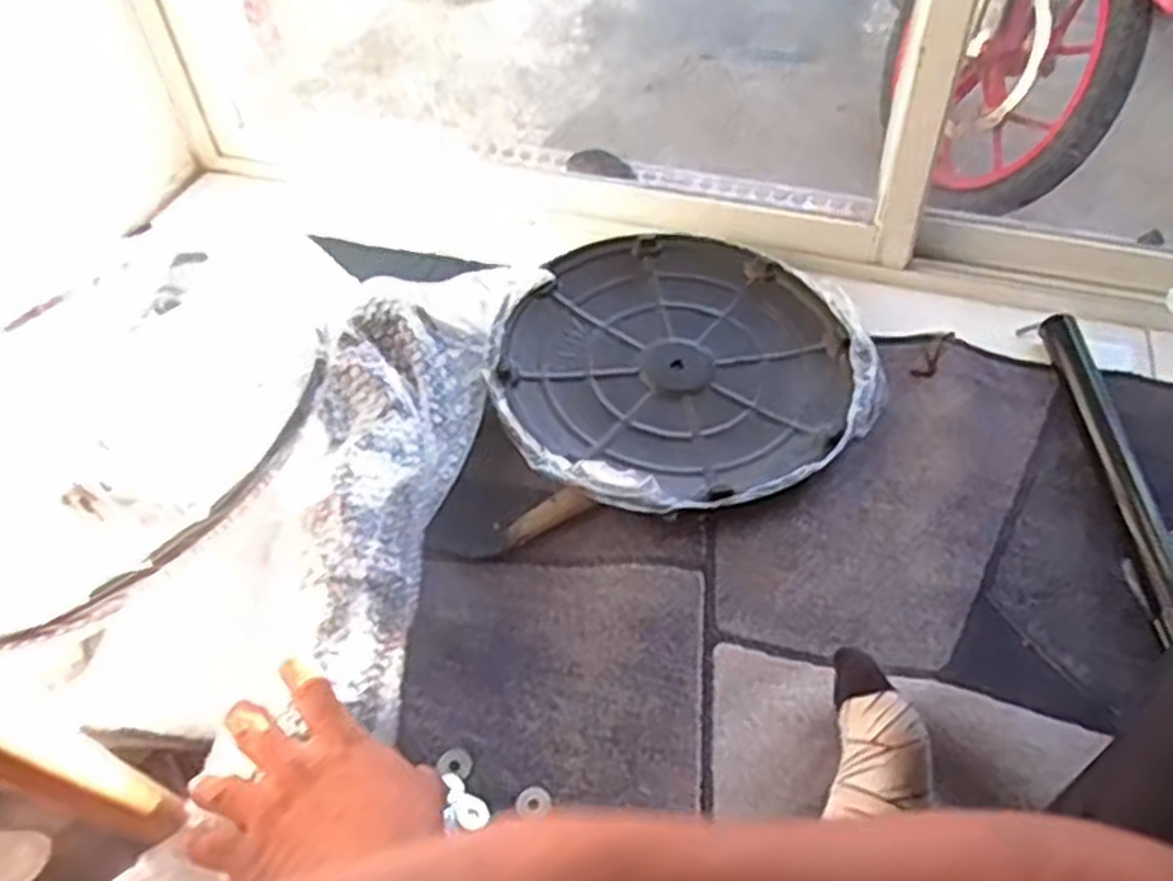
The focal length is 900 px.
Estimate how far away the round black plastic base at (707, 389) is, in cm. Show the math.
Opposite edges: (491, 373), (877, 371)
Actual size ≈ 38.3 cm
Apparent size = sqrt((877 - 491)^2 + (373 - 371)^2) = 386 px
Distance = focal length * actual size / apparent size = 900 * 38.3 / 386 = 89.3 cm
